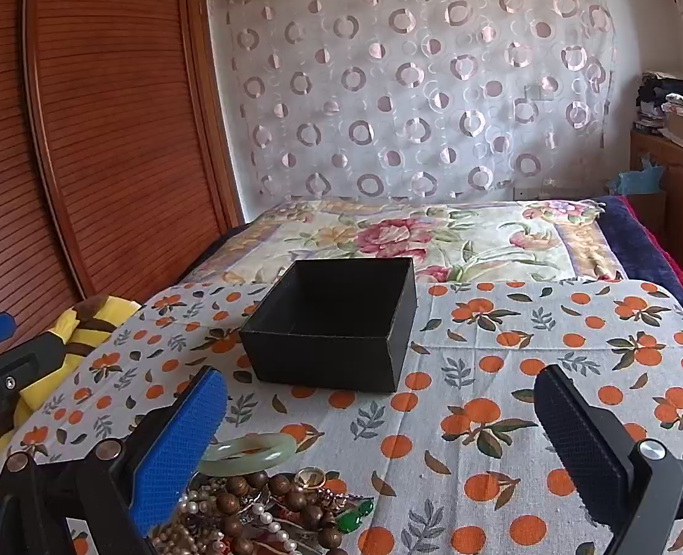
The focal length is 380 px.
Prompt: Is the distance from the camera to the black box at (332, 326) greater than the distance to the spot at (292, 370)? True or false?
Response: True.

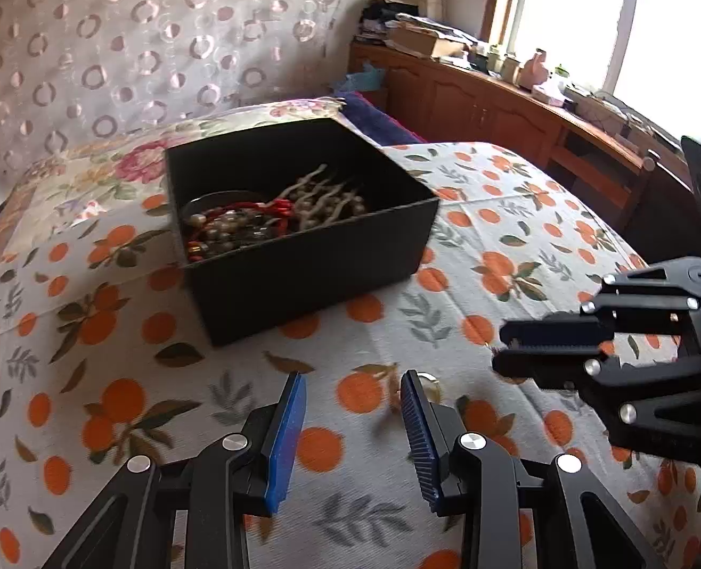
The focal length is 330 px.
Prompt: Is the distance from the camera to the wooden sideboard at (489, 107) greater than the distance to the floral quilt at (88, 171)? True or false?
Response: True.

